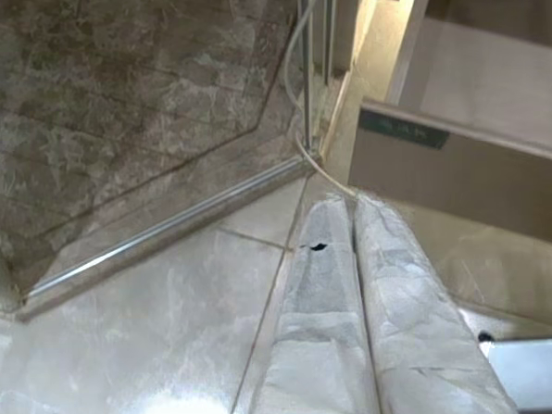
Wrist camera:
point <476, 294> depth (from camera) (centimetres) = 102.5
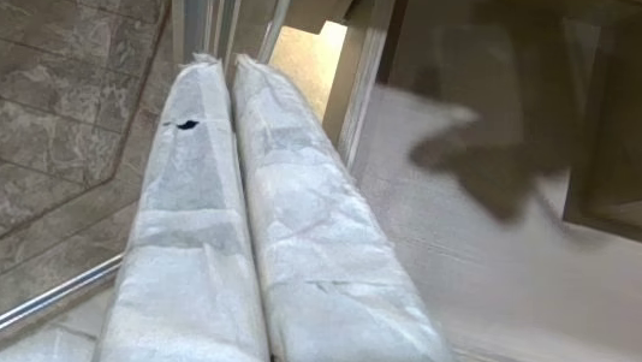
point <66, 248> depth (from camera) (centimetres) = 95.4
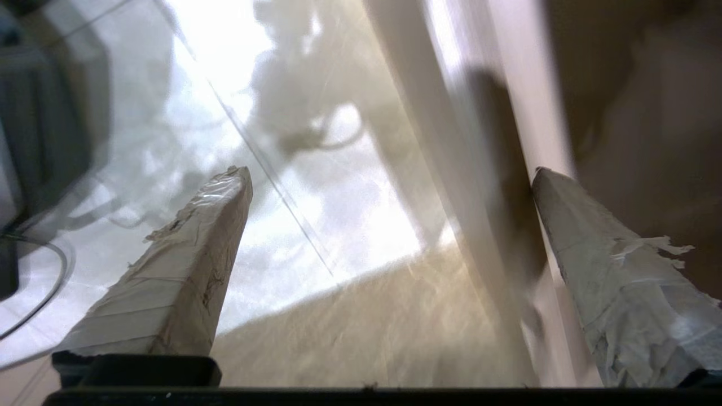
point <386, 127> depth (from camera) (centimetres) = 56.3
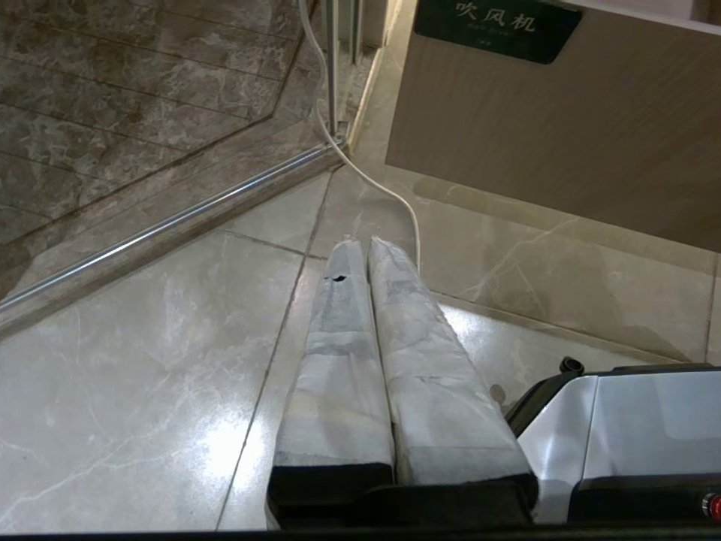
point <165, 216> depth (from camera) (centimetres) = 68.1
